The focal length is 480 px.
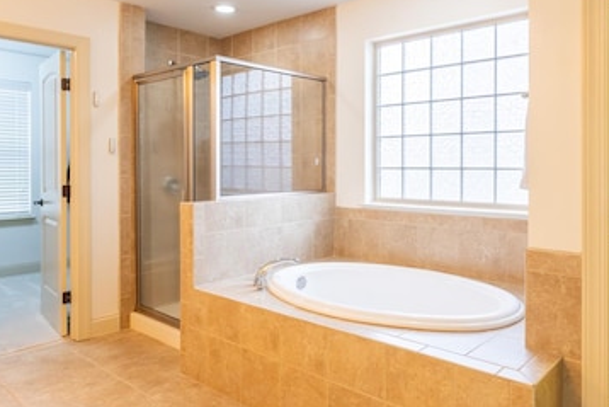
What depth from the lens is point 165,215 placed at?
339 cm

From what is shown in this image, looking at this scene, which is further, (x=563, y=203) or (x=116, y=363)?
(x=116, y=363)

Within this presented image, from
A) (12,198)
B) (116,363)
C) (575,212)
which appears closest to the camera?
(575,212)

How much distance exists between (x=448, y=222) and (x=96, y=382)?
84.1 inches

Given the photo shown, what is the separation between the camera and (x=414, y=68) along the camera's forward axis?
307 centimetres

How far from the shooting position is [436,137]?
9.79ft

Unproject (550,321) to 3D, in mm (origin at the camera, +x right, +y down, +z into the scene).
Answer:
(873, 412, 1637)

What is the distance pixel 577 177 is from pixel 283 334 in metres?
1.38

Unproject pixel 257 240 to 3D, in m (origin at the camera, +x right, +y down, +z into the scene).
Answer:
(-0.27, 0.22, 2.99)

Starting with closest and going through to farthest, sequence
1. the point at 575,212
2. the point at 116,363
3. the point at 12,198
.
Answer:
the point at 575,212
the point at 116,363
the point at 12,198

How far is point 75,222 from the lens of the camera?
3346mm

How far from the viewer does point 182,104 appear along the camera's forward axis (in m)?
3.09

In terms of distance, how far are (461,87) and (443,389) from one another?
6.17 feet

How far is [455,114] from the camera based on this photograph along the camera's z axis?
2.89 m

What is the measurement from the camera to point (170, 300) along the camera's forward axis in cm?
337

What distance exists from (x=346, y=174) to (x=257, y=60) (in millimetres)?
1365

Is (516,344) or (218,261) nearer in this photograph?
(516,344)

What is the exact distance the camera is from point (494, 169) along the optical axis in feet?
8.92

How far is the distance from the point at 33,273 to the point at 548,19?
18.1ft

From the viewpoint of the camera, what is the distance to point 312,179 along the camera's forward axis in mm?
3435

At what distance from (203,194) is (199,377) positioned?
1.02 metres

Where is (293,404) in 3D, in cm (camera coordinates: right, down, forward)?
(-4, 87, 216)
